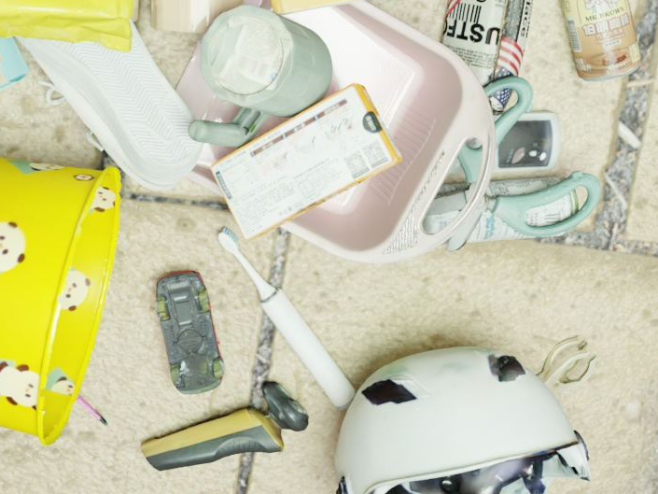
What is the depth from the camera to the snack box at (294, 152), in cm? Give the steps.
Opposite edges: (226, 201), (380, 120)
Actual size across the view ≈ 14.9 cm
Size in the image = sqrt((380 - 226)^2 + (201 - 120)^2) = 174 px
Focal length ≈ 860 px
Distance = focal length * actual size / size in the image = 860 * 14.9 / 174 = 73.6 cm
